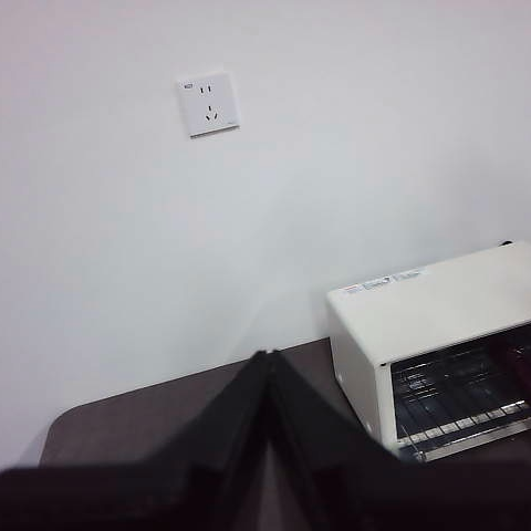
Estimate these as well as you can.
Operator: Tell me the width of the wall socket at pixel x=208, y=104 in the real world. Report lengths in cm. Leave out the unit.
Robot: 9
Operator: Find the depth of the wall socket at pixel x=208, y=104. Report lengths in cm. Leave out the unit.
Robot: 83
